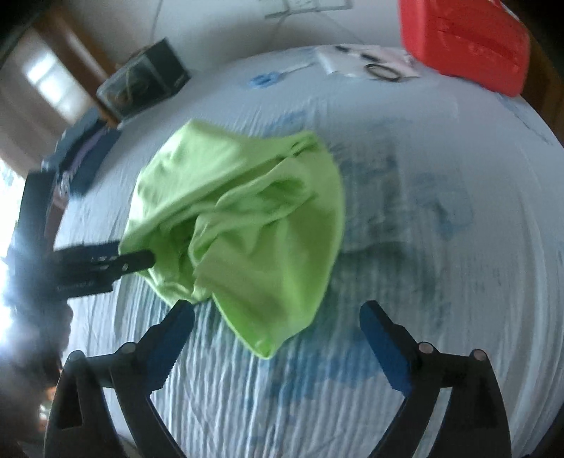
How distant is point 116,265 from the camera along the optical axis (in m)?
0.134

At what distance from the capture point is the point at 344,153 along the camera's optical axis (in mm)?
224

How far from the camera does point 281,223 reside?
17.9cm

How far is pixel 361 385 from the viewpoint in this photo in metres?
0.135

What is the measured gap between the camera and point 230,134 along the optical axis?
0.187 metres

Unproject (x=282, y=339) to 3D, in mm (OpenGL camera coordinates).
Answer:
(2, -75, -149)

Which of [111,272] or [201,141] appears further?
[201,141]

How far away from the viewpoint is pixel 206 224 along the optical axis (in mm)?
162

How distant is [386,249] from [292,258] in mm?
83

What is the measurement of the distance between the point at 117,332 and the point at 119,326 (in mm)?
12

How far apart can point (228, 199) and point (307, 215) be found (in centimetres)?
6.6

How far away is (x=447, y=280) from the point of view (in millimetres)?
146

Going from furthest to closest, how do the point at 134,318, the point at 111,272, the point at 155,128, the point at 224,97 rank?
the point at 155,128 > the point at 224,97 > the point at 134,318 > the point at 111,272

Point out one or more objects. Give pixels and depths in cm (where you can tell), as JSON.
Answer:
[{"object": "black ring", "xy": [382, 72]}, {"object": "garment", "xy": [247, 218], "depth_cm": 17.3}]

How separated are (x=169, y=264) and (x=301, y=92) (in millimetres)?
313

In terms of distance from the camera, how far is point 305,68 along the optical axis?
0.331m

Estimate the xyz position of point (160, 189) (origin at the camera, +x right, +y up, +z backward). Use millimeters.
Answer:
(-126, 52, -203)

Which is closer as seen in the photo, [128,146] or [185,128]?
[185,128]
